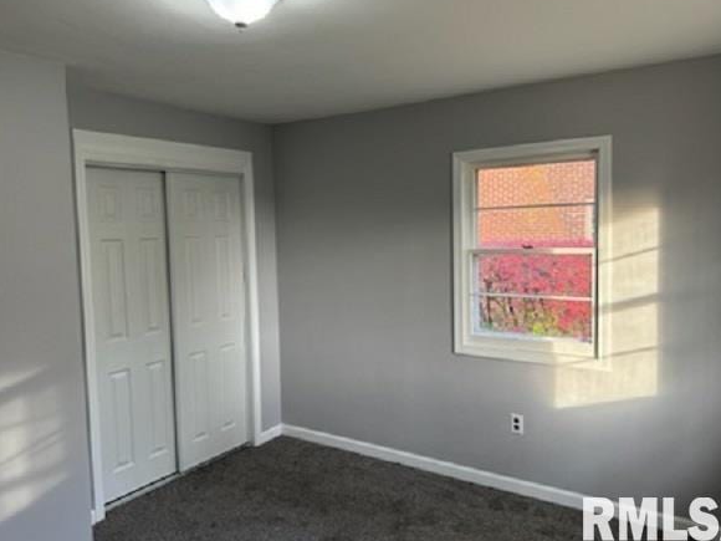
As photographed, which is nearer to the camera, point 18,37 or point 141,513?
point 18,37

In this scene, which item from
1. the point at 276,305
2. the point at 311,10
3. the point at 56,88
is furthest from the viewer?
the point at 276,305

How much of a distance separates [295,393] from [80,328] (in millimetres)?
1870

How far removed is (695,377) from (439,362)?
1377mm

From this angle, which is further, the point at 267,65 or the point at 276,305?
the point at 276,305

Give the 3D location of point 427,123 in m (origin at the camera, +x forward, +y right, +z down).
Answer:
(3.40, 0.41, -0.89)

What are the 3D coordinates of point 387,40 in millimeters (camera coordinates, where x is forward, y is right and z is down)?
(2272, 109, -935)

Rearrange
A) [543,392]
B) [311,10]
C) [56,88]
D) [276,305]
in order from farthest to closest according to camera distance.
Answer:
[276,305] > [543,392] > [56,88] > [311,10]

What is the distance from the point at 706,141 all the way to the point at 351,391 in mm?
2557

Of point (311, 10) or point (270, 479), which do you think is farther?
point (270, 479)

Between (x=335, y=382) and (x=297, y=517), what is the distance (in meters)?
1.07

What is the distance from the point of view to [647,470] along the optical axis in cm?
283

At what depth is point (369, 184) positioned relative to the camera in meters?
3.66

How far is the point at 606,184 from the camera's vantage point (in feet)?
9.27

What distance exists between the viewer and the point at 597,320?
115 inches

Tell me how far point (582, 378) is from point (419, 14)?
205cm

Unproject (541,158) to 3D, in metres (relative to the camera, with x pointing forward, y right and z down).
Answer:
(3.05, 0.99, -0.61)

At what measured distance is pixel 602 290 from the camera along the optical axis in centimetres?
288

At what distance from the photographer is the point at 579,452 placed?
3021mm

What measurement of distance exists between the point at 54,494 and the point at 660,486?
2.87m

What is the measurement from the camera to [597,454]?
297cm

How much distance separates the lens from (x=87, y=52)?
94.3 inches

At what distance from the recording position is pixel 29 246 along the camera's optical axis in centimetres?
241
